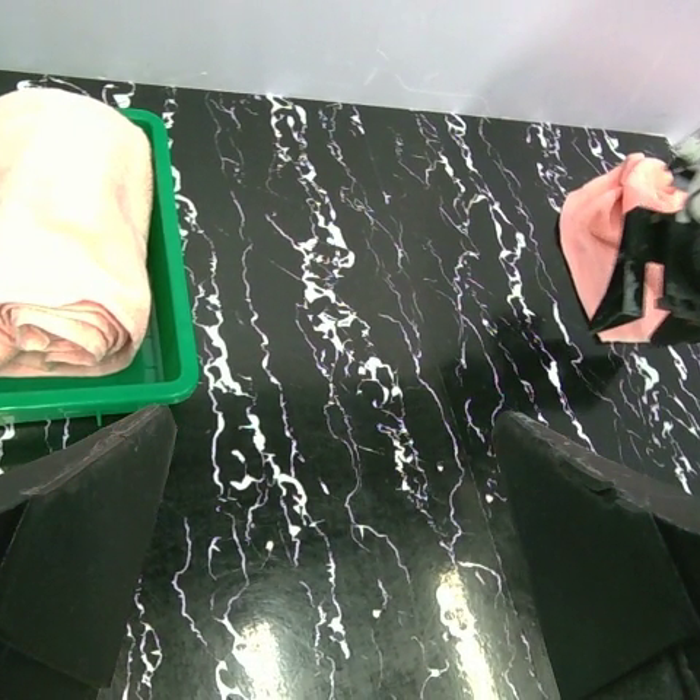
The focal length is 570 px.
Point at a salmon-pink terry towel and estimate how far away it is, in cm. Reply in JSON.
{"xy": [35, 225], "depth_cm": 33.9}
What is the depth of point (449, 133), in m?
0.662
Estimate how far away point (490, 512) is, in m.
0.466
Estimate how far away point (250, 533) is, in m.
0.398
